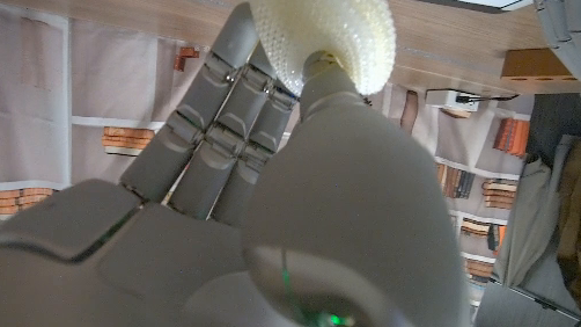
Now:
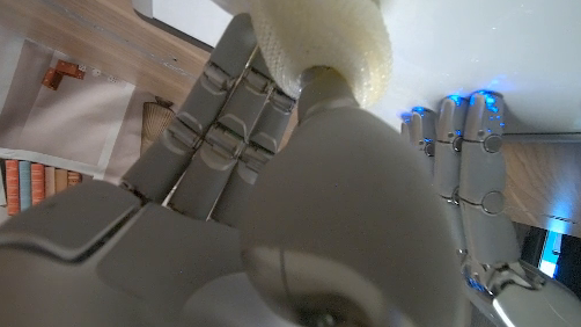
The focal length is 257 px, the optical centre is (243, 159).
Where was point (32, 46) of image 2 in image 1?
[163, 42]
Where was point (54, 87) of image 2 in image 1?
[182, 69]
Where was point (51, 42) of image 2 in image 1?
[173, 33]
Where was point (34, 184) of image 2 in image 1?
hidden
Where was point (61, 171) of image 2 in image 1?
hidden
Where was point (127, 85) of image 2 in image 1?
hidden
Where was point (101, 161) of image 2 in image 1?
hidden
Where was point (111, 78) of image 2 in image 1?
hidden
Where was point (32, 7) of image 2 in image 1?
[174, 5]
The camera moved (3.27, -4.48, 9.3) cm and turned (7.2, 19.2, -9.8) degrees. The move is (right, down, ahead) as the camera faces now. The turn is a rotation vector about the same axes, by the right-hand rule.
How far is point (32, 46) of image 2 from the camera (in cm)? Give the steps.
In image 1: (163, 42)
Lens distortion: small, but non-square pixels can throw off triangulation
Estimated depth: about 47.1 cm
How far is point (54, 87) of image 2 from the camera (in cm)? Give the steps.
In image 1: (182, 69)
Lens distortion: small, but non-square pixels can throw off triangulation
Estimated depth: about 49.5 cm
